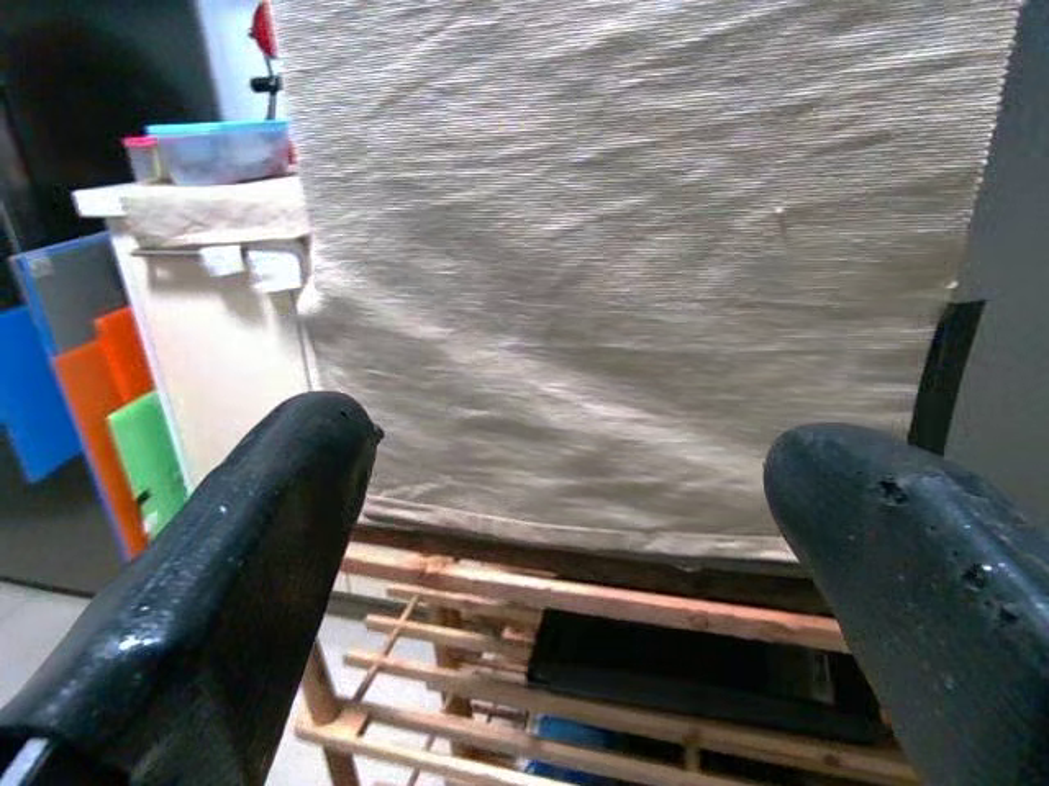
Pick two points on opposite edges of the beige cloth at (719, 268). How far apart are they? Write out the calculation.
True size ≈ 27.8 cm
Edges: (315, 268), (958, 268)
Size in the image = 958 − 315 = 643 px
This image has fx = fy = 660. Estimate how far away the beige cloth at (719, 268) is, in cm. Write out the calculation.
Distance = focal length × true size ÷ size in the image = 660 × 27.8 ÷ 643 = 28.5 cm
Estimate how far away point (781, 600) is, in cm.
32.9
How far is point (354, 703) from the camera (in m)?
0.535
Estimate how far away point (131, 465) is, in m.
1.075
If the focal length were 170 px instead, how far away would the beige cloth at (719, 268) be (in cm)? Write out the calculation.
Distance = focal length × true size ÷ size in the image = 170 × 27.8 ÷ 643 = 7.3 cm
